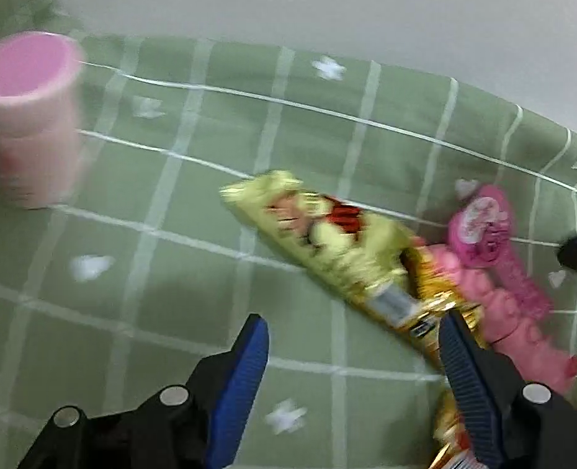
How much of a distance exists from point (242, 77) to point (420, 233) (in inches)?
5.33

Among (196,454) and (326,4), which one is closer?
(196,454)

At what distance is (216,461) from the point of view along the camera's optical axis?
0.070 metres

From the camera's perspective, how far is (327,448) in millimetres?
145

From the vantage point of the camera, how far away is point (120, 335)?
0.140 m

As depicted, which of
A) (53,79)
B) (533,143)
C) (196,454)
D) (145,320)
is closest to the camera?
(196,454)

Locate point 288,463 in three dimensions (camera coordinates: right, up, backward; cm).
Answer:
(-0.4, -9.3, -13.7)

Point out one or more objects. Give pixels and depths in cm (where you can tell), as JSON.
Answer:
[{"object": "pink capped cylinder", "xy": [27, 113]}, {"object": "green checked cloth", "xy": [108, 306], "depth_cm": 14.4}]

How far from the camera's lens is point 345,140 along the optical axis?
0.671 ft

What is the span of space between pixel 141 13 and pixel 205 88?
63 millimetres

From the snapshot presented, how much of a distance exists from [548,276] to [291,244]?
0.185 m

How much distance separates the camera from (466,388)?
87 mm

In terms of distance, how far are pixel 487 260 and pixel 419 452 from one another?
0.115 metres

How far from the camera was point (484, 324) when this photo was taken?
0.635 ft

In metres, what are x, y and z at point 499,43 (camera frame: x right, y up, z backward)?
(0.118, 0.112, -0.177)

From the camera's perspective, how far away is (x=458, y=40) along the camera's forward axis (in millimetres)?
181

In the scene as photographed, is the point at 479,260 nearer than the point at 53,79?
No

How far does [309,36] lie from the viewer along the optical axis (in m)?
0.191
